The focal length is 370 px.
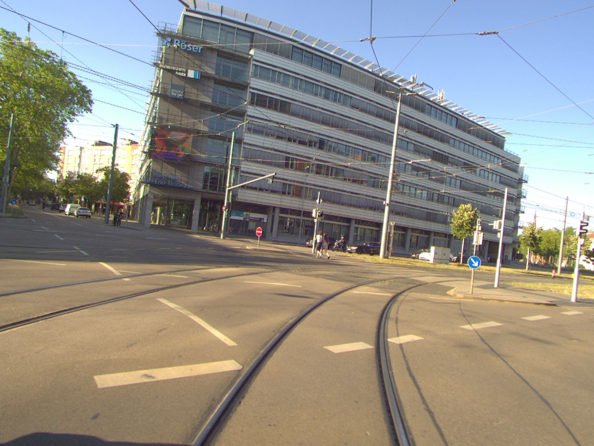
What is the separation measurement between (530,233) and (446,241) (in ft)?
79.1

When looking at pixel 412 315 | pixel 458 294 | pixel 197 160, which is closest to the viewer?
pixel 412 315

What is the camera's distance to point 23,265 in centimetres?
904

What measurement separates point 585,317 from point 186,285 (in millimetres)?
11215

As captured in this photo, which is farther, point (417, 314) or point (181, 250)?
point (181, 250)

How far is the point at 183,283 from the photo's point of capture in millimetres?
9022

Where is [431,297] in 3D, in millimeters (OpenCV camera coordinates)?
(4045, 2163, 10824)

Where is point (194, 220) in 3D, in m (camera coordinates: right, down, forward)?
(-12.04, -0.28, 43.77)

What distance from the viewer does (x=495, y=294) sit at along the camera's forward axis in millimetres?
12681

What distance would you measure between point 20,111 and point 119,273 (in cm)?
4253

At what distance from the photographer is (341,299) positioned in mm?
9094

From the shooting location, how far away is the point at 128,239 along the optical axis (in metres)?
21.6

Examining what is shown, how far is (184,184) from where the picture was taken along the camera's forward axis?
4316 centimetres

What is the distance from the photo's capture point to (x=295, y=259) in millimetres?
20541

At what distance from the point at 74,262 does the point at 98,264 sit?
605 millimetres

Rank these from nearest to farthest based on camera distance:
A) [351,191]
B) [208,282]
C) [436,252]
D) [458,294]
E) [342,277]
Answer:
[208,282] → [458,294] → [342,277] → [436,252] → [351,191]

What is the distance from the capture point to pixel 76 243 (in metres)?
16.1

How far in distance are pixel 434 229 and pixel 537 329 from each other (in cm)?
5632

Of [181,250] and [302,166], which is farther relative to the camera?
[302,166]

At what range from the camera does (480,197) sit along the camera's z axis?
68367 mm

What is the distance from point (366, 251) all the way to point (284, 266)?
22.0m

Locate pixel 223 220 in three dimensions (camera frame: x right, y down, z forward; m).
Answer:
(-8.14, -0.28, 41.16)

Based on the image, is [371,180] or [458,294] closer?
[458,294]
